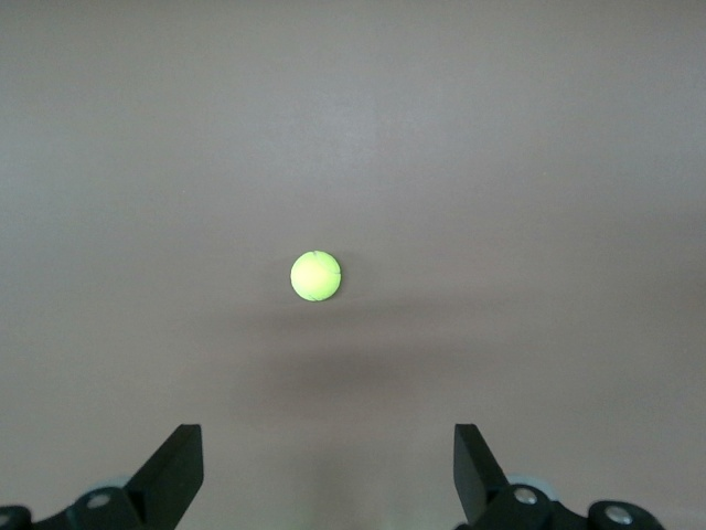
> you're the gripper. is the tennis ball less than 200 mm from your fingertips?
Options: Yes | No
No
